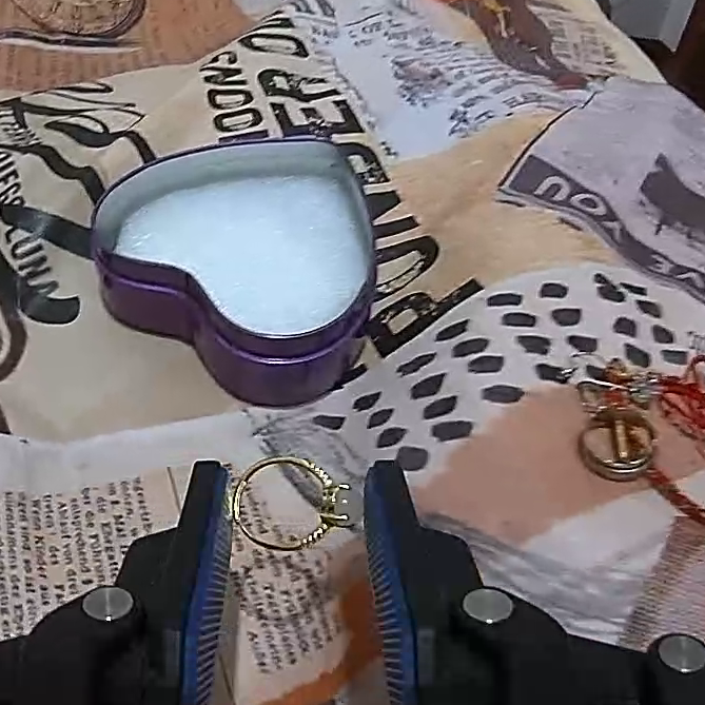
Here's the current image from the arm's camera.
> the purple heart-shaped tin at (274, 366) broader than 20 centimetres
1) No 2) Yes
1
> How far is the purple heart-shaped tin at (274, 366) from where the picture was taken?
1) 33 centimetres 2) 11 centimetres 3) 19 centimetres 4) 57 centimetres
3
